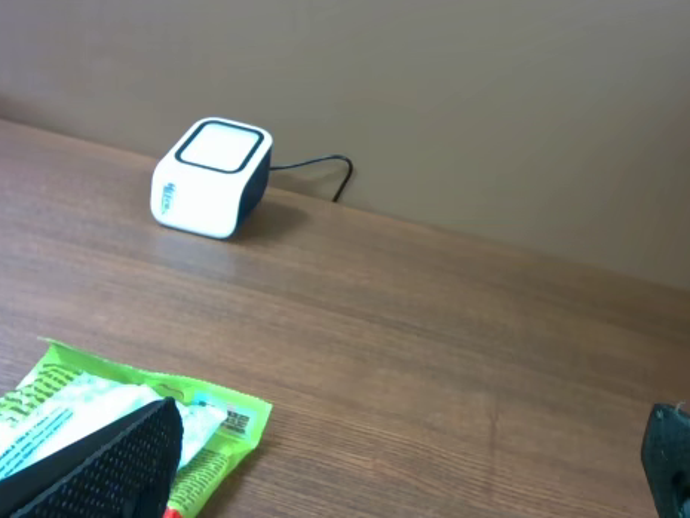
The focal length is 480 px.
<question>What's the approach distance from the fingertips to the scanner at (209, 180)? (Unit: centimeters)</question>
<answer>About 37.7 cm.</answer>
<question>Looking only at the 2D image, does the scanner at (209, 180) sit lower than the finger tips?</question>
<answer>No.</answer>
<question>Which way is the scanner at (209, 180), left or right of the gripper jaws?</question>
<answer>Left.</answer>
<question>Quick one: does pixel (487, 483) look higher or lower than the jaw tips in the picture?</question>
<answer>Lower.</answer>
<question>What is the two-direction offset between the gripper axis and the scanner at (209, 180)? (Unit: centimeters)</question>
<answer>19.9 cm to the left and 6.1 cm down.</answer>
